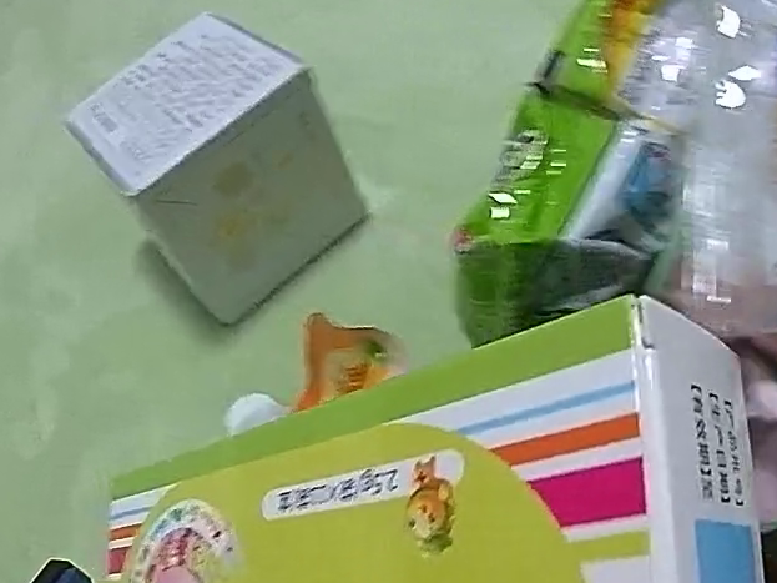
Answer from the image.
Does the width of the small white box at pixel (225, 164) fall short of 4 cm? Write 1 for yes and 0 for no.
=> 0
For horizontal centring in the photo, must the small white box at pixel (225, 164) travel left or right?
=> Right
